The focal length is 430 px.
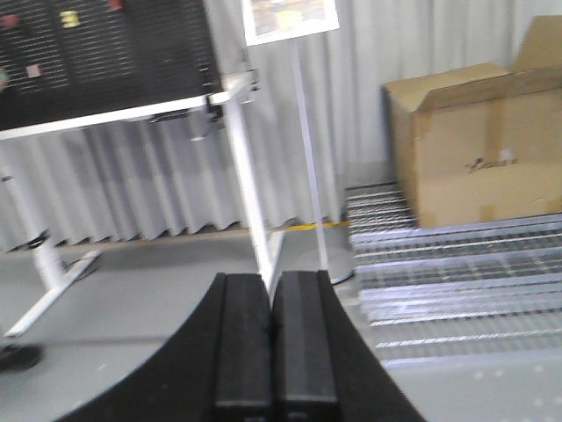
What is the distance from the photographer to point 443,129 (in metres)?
1.457

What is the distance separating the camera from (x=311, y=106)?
2.027 m

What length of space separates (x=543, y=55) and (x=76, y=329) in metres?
2.071

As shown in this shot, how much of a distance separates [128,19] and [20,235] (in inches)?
70.51

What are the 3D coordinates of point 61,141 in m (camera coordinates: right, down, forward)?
(-1.106, -0.263, 2.323)

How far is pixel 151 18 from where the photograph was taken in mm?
1341

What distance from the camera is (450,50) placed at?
1.960m

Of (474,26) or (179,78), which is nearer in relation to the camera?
(179,78)

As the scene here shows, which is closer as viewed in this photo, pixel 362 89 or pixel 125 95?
pixel 125 95

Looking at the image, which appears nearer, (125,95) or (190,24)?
(190,24)

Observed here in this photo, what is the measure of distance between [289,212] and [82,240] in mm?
1245

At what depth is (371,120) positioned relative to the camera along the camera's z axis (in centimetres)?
212.5

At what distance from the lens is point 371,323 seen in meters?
1.483

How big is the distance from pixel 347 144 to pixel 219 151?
641mm

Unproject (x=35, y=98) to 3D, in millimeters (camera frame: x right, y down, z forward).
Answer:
(-792, -314, 1485)

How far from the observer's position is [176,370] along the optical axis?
3.21 inches

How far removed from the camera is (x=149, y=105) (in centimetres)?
143.5

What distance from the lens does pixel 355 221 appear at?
1.805 metres

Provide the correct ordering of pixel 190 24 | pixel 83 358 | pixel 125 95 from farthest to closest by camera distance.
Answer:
pixel 83 358
pixel 125 95
pixel 190 24

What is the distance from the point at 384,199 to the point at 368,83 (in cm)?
55.4

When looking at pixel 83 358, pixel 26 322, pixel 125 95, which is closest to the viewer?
pixel 125 95

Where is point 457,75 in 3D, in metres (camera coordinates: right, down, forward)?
(0.808, -0.503, 1.891)

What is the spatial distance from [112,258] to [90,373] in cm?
89.6
